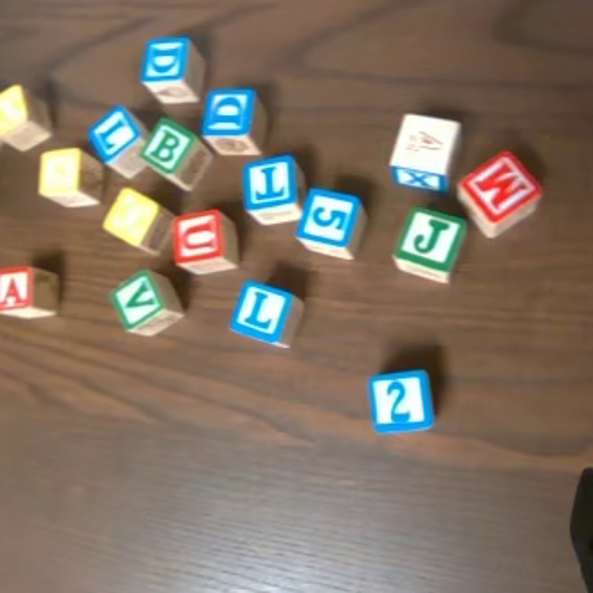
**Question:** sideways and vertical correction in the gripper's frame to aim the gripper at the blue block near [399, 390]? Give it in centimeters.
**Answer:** 7.3 right / 8.7 down

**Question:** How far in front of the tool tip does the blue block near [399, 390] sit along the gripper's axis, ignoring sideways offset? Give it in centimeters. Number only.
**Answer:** 19.1

